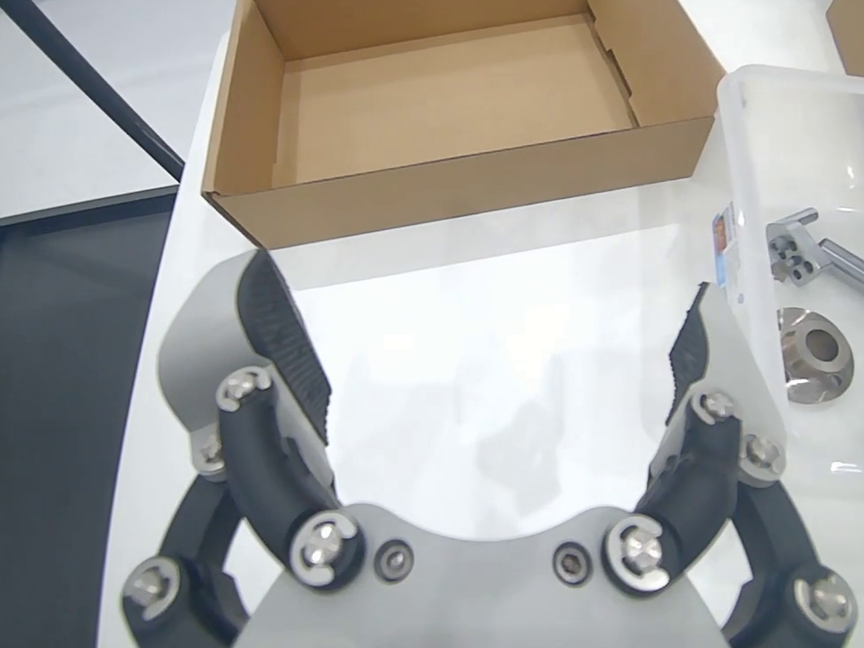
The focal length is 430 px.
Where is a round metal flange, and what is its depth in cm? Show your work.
Position in the image: (816, 353)
Endpoints: (812, 311), (823, 401)
Size in the image = sqrt((823 - 812)^2 + (401 - 311)^2) = 91 px
True size: about 5.1 cm
Depth = focal length * true size / size in the image = 430 * 5.1 / 91 = 24.1 cm
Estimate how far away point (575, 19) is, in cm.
39.4
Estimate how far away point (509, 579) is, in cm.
5.7
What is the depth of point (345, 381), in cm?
25.6
